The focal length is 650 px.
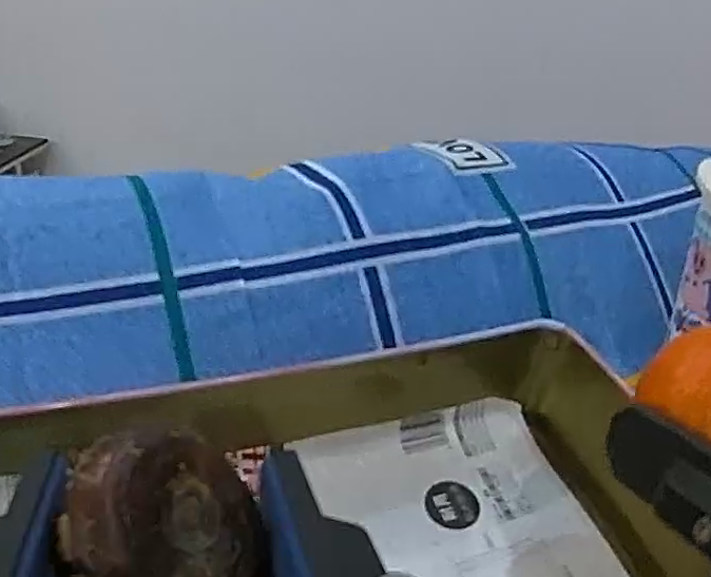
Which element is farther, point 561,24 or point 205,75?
point 205,75

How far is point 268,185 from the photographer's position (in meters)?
0.261

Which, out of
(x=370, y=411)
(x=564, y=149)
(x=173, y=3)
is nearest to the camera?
(x=370, y=411)

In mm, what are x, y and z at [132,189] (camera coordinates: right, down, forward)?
(-86, -39, 239)

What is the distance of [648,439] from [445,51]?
107.1 centimetres

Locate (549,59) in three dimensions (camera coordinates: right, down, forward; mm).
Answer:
(362, -391, 1059)

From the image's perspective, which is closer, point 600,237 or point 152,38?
point 600,237

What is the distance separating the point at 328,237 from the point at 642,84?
1.013 metres

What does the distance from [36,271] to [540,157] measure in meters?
0.240

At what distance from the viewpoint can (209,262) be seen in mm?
229

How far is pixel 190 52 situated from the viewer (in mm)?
1195

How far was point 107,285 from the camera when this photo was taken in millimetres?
215

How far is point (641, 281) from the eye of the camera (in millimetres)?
300

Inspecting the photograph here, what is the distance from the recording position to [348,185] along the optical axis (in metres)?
0.264

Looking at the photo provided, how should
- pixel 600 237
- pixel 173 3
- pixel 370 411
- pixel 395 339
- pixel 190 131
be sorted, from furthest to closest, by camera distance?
1. pixel 190 131
2. pixel 173 3
3. pixel 600 237
4. pixel 395 339
5. pixel 370 411

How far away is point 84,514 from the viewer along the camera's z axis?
0.285 ft

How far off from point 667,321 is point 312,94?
3.276 ft

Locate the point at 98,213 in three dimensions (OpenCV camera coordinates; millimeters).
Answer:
(-94, -29, 225)

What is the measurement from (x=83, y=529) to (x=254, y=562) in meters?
0.028

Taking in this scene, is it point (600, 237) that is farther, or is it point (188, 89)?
point (188, 89)

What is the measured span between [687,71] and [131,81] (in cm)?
110.2

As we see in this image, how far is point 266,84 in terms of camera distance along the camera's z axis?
3.939 feet

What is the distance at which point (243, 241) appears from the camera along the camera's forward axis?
0.238 meters
